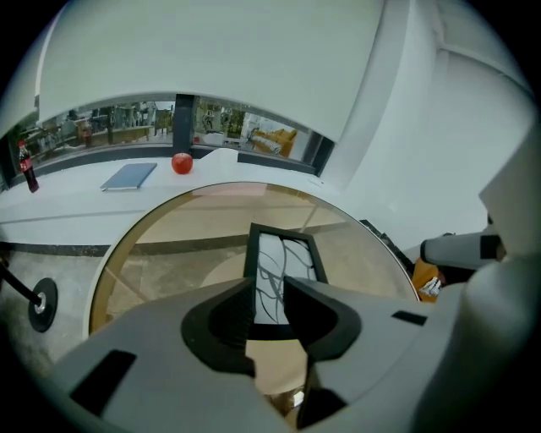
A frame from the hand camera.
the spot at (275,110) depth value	0.47 m
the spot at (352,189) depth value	0.79 m
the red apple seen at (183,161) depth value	0.38 m
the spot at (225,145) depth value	0.69 m
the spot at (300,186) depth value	0.65 m
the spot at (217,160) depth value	0.43 m
